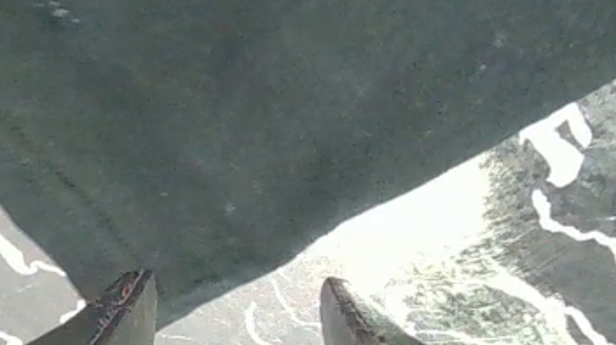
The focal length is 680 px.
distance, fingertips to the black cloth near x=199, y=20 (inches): 2.4
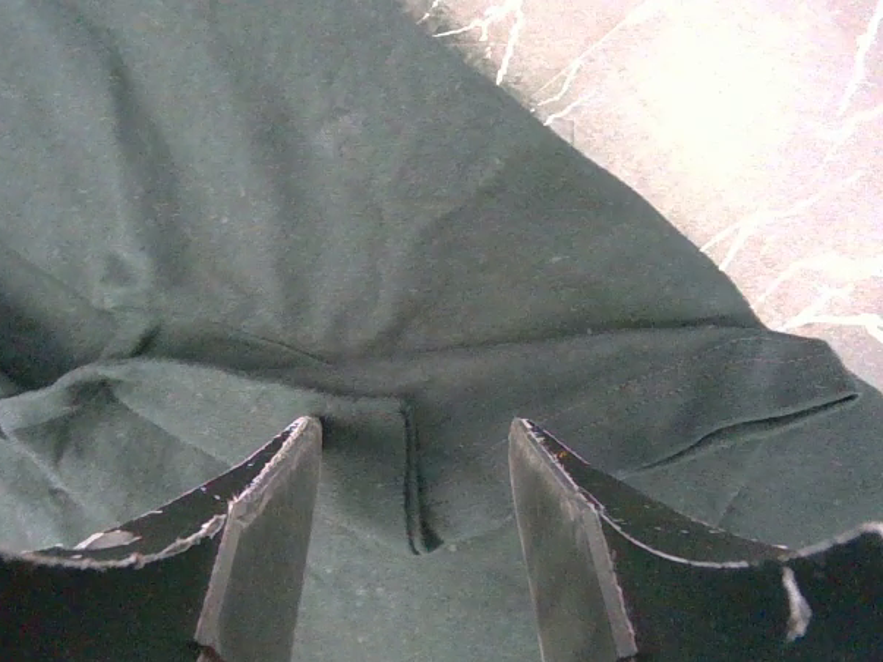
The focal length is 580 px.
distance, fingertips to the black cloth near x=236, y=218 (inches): 3.1
